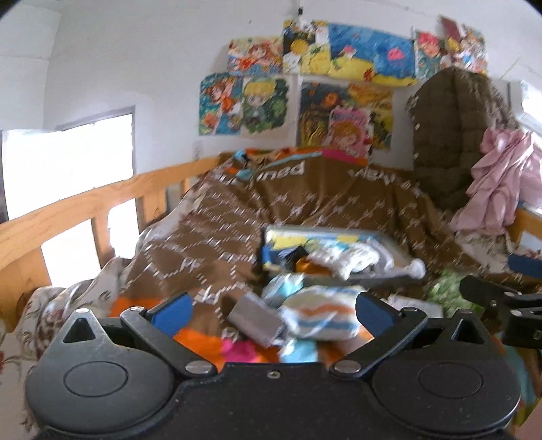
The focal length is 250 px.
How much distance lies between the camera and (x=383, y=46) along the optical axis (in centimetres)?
106.3

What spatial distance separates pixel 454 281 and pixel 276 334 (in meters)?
0.394

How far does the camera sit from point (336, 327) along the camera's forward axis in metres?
0.313

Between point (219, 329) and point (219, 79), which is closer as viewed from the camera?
point (219, 329)

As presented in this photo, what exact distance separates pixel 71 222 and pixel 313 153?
88.9 centimetres

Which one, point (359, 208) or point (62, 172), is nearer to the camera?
point (359, 208)

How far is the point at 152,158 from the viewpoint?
143.9 centimetres

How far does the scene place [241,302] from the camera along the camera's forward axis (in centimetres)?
36.3

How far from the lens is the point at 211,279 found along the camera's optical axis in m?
0.387

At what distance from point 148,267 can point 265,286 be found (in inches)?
7.96

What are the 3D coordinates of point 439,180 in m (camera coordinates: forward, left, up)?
(0.884, -0.690, 0.225)

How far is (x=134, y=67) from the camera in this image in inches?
48.85

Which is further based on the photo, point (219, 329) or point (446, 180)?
point (446, 180)

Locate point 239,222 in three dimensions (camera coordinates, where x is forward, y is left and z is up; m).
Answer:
(0.641, 0.089, 0.030)

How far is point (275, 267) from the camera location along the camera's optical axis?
48.5cm

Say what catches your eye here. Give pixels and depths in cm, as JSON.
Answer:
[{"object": "wooden bed rail", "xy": [85, 206], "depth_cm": 38.4}, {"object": "brown quilted coat", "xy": [451, 135], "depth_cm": 81.5}, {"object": "shallow grey tray", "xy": [389, 279], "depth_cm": 49.3}]

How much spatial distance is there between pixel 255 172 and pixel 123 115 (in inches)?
43.94

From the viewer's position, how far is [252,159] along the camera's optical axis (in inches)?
47.18
